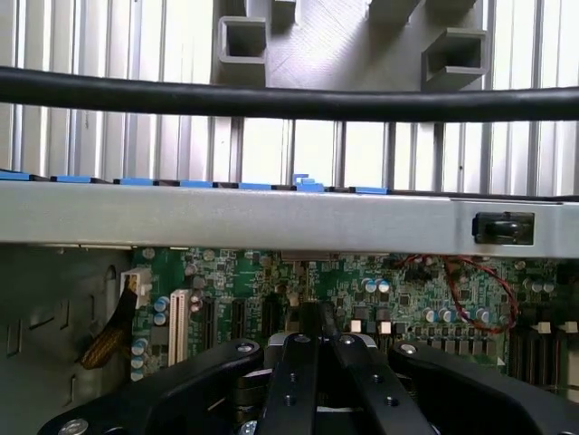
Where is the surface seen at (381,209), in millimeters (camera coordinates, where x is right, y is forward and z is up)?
(26, 102, 3)

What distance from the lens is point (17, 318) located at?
144 millimetres

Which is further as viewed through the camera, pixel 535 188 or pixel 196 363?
pixel 535 188

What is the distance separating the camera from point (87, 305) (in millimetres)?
203

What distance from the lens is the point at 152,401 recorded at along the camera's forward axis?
7.9cm

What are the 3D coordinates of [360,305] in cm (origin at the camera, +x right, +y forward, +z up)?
(5.2, 25.7, -6.1)

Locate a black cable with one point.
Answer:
(289,99)

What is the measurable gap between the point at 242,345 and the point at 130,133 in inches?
8.33

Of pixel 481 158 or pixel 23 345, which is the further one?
pixel 481 158

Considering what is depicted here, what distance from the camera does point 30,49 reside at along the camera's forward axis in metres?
0.258

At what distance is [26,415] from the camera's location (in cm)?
15.4

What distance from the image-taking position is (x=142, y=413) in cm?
7.4

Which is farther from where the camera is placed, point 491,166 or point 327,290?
point 491,166

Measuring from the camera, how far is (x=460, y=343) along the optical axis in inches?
10.09

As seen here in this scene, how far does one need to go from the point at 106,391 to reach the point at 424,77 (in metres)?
0.314

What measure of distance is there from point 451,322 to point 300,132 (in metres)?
0.180

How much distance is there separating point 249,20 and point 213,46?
0.053m

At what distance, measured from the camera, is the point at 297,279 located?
254 millimetres
